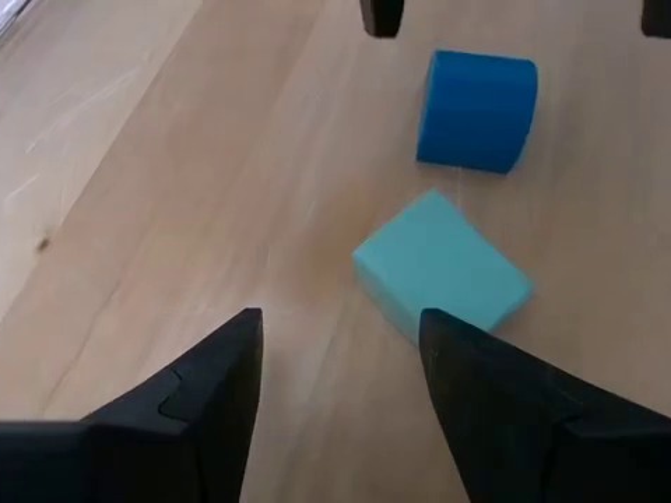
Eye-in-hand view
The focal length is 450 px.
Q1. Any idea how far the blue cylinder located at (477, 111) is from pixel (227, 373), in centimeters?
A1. 10.5 cm

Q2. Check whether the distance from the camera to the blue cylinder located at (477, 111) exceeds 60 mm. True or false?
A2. true

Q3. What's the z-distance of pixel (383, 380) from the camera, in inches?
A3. 4.7 in

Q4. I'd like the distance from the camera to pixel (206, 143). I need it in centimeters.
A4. 14.9 cm

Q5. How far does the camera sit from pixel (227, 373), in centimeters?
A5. 7.3 cm

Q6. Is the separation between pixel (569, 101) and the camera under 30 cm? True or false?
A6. true

